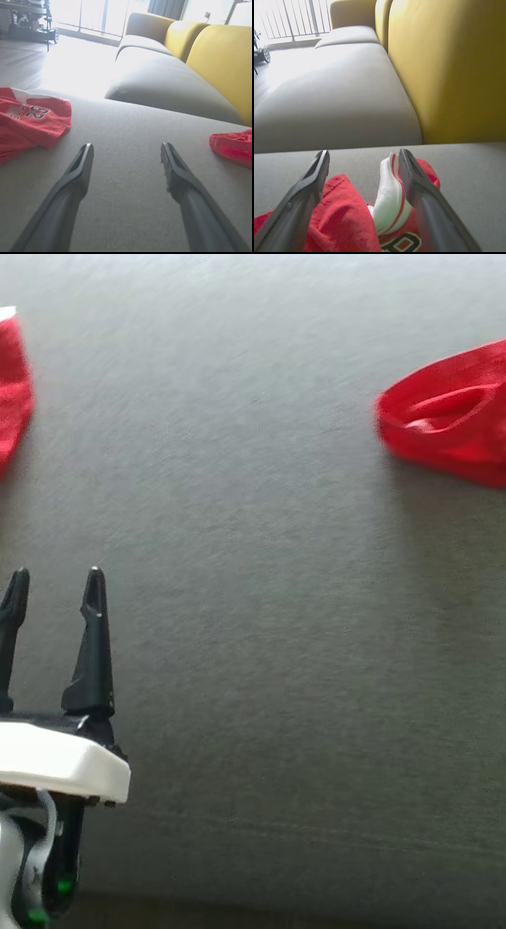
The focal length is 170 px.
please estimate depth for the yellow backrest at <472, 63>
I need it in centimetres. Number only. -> 36.5
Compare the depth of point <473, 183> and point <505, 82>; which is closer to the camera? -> point <473, 183>
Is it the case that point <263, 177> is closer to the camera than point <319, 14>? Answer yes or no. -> yes
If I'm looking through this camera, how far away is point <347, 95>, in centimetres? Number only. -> 60.1
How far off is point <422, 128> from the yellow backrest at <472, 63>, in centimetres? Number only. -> 22.2
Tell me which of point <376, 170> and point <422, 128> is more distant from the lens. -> point <422, 128>
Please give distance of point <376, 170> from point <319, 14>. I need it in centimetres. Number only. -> 349.6
